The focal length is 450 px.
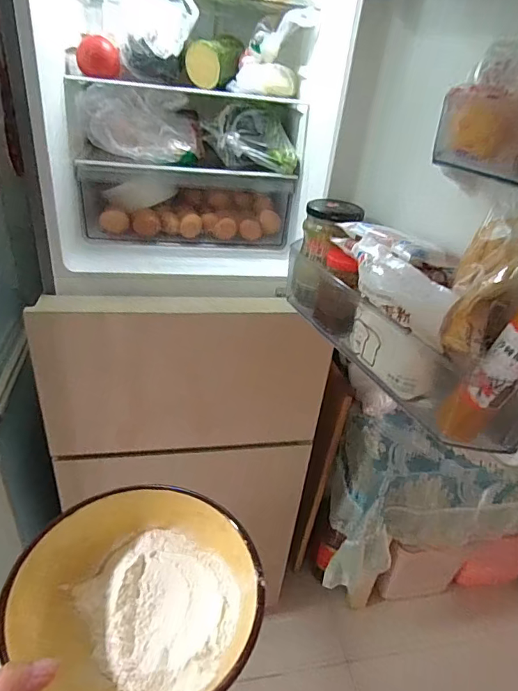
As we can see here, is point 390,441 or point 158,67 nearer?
point 158,67

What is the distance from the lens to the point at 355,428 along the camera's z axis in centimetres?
111.5

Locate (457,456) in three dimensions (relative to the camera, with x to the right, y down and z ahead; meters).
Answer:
(0.450, 0.252, 1.021)

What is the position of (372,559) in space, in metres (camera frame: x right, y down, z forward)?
(0.267, 0.505, 1.061)

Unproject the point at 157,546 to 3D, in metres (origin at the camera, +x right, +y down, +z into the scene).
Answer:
(-0.088, 0.175, 0.391)

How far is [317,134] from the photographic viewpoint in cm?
84.2

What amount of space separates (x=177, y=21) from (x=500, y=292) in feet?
2.267

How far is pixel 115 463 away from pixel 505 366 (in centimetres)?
83.7

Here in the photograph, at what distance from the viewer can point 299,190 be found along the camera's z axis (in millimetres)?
894

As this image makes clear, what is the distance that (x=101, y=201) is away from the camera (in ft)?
3.246

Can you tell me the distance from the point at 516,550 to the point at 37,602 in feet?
5.447

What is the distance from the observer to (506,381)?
418mm

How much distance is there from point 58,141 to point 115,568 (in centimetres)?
65.5

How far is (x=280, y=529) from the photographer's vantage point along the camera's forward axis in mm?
1191

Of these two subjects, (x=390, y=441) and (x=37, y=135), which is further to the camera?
(x=390, y=441)

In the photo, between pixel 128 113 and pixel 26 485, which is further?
pixel 26 485

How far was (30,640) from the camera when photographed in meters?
0.303

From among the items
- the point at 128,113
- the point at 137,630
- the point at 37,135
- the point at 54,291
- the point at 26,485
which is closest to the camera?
the point at 137,630

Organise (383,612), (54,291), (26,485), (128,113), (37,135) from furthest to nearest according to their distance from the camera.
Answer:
(383,612) → (26,485) → (128,113) → (54,291) → (37,135)

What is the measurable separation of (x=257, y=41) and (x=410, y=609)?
1.532 m

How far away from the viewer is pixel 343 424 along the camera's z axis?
117.0 centimetres

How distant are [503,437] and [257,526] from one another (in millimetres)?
842

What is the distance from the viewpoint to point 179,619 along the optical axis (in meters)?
0.352
